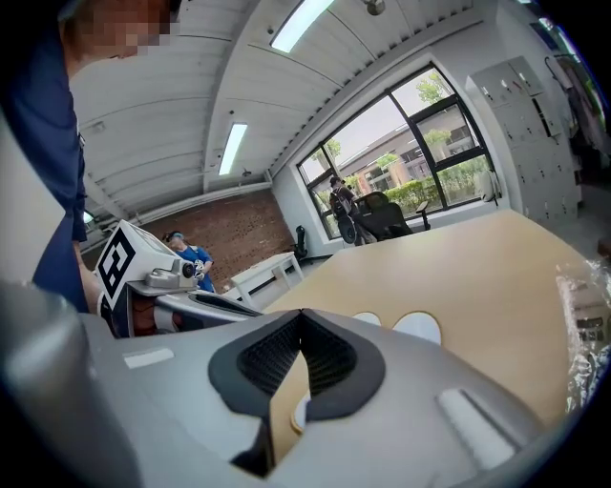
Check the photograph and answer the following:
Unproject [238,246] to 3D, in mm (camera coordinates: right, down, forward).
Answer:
(-1597, 173, 3300)

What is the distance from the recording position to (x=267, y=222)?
3.866m

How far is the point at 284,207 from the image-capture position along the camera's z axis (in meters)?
3.985

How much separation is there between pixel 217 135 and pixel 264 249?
2722 mm

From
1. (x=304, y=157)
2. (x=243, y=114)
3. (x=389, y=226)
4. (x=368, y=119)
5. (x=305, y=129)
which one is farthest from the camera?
(x=304, y=157)

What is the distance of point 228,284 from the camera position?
303.5 centimetres

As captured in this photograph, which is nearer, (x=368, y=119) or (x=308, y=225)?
(x=368, y=119)

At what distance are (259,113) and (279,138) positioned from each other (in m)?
0.883

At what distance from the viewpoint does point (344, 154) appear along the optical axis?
2.582 m

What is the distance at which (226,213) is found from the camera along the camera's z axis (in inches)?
127.55

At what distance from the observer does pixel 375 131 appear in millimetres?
1987

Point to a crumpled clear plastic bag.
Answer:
(587, 334)

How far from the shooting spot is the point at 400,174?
2.051 metres

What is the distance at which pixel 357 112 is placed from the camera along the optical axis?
1982 mm

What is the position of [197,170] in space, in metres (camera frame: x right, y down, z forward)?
(-1.993, -1.292, 2.163)

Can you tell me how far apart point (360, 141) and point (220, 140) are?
2.410 m

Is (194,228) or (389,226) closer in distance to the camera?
(389,226)

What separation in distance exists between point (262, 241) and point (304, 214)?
50.98 inches
